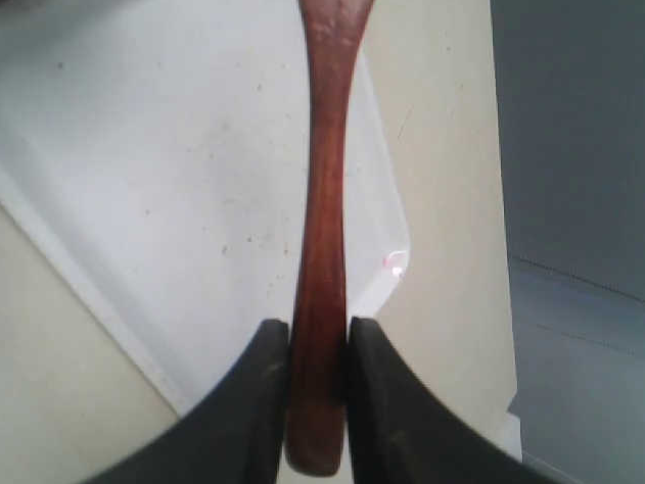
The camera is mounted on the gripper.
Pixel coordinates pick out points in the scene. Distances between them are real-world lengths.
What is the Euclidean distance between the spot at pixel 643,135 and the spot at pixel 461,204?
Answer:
36.9 cm
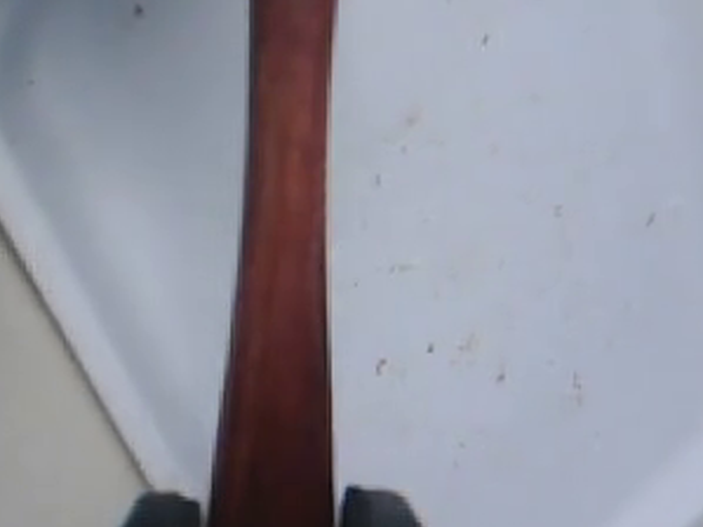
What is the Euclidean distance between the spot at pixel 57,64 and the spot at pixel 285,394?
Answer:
12.4 cm
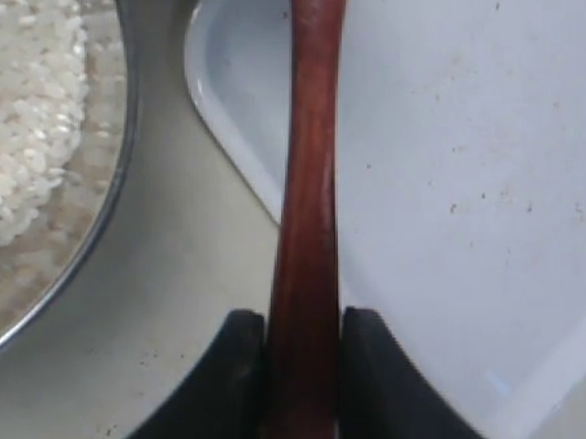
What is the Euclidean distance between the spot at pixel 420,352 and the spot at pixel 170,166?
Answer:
13.9 cm
